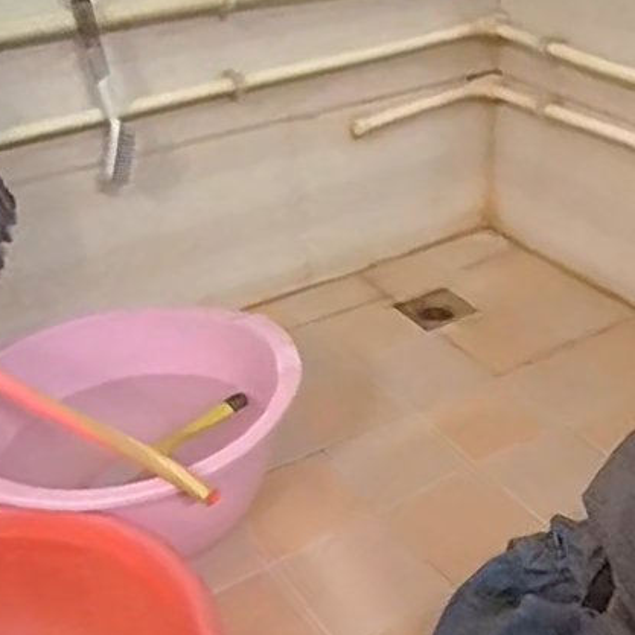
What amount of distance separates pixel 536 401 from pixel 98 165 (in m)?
0.688

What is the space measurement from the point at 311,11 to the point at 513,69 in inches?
14.43

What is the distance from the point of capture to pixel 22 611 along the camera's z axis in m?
0.810

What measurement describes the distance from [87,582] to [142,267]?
2.113ft

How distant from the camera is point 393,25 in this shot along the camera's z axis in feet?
4.613

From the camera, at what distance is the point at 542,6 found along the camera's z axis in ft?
4.811

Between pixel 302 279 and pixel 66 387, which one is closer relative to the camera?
pixel 66 387

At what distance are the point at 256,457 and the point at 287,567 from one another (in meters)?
0.152

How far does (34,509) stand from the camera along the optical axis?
841 millimetres

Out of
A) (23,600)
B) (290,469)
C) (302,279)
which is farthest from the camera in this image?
(302,279)

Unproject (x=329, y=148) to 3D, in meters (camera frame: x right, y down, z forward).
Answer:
(0.024, -0.263, 1.420)

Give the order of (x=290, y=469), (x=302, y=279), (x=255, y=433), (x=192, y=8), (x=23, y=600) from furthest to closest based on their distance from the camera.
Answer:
(x=302, y=279) > (x=192, y=8) > (x=290, y=469) > (x=255, y=433) > (x=23, y=600)

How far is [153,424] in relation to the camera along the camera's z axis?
1159 mm

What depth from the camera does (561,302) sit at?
1.415 metres

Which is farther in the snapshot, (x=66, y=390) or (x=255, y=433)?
(x=66, y=390)

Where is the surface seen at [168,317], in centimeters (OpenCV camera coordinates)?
(-18.6, 0.4, 112.0)

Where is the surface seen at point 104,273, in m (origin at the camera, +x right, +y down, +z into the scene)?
(-0.315, -0.060, 1.348)

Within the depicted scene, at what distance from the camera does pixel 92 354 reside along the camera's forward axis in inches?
44.10

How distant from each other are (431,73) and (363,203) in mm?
234

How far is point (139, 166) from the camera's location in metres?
1.273

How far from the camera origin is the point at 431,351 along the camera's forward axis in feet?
4.371

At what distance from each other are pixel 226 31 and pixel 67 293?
0.438 m

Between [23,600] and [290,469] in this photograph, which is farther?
[290,469]
